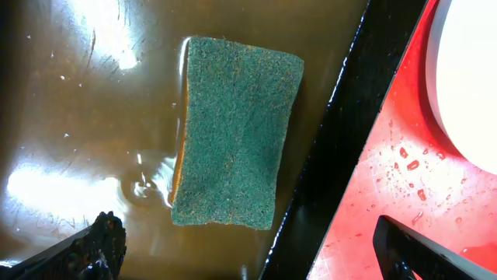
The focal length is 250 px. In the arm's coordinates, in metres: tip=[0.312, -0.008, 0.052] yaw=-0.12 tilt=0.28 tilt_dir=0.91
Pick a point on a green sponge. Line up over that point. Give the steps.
Green sponge: at (232, 144)
Spot straight below the gripper: (234, 184)
Error right in the image: about -0.001 m
Error up in the image: about 0.022 m
Image right, in the arm's axes = (cos(yaw), sin(yaw)) = (cos(-0.12), sin(-0.12)) = (0.993, -0.120)
Image up, in the arm's axes = (-sin(yaw), cos(yaw)) = (0.120, 0.993)
Move = error right * image right + error up * image up = -0.001 * (0.993, -0.120) + 0.022 * (0.120, 0.993) = (0.002, 0.022) m
Goal = tip + move = (0.312, -0.008) + (0.002, 0.022) = (0.314, 0.014) m
Length of the move = sqrt(0.002^2 + 0.022^2) = 0.022 m
Already lined up (within 0.02 m)? 0.022 >= 0.02, so no
